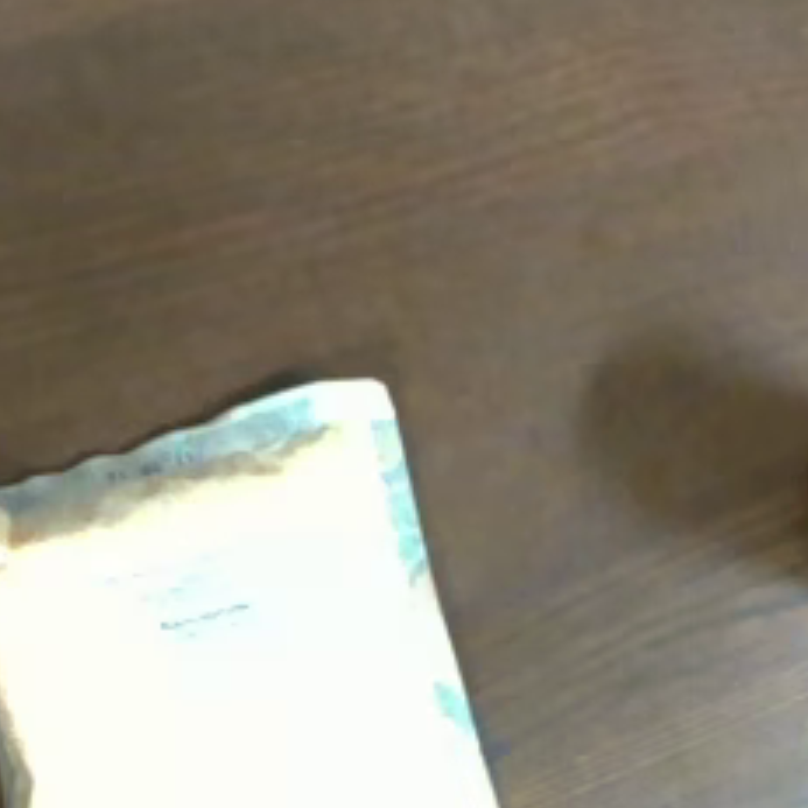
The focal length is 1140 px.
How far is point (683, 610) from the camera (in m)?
0.371
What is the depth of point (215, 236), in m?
0.381
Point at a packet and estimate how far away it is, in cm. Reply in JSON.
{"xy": [197, 613], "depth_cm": 32.6}
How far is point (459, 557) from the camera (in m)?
0.365
